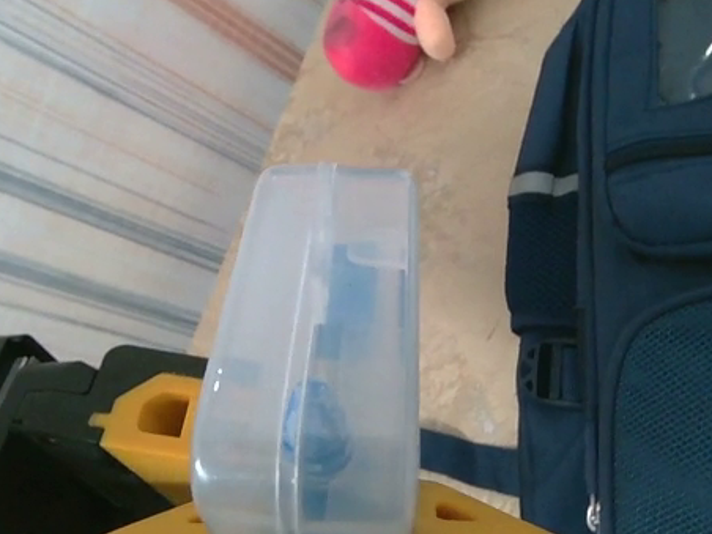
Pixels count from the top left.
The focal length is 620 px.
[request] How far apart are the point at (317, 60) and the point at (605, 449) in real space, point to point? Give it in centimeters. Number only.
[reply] 47.1
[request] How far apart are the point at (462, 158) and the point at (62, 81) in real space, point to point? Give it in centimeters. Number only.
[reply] 35.7
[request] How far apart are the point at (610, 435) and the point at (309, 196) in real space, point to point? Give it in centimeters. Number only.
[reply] 17.7
